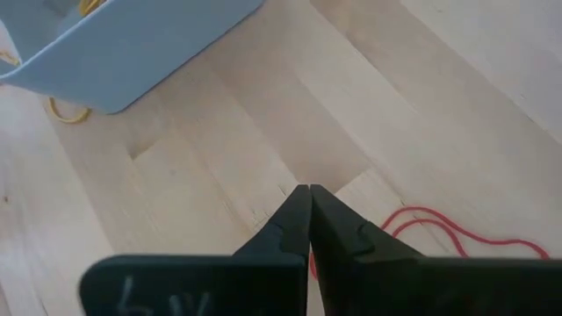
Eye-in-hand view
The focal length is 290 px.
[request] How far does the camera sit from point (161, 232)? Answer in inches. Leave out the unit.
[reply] 8.1
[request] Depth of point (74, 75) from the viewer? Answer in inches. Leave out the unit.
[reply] 7.0
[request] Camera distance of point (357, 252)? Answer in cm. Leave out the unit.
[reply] 6.1
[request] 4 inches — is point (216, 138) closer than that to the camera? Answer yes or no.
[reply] No
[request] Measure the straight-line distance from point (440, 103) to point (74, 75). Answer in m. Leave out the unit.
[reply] 0.238
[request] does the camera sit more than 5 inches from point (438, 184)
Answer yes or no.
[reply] Yes
